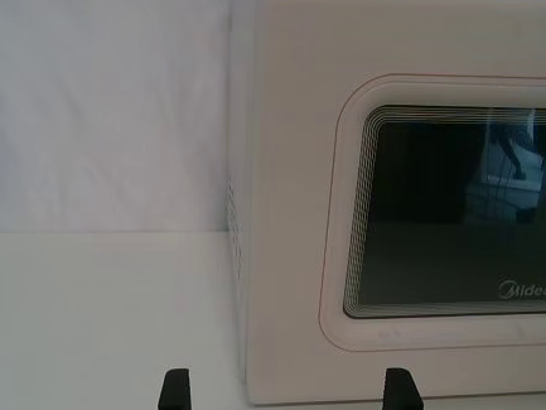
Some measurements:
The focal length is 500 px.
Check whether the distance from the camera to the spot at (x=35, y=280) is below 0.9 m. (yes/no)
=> yes
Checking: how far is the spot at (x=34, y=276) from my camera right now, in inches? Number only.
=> 17.7
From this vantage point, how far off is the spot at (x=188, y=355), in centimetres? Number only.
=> 35.2
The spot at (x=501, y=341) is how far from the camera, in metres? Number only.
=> 0.303
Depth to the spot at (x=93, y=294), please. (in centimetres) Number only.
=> 42.6
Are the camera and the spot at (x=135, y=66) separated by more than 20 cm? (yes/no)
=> yes
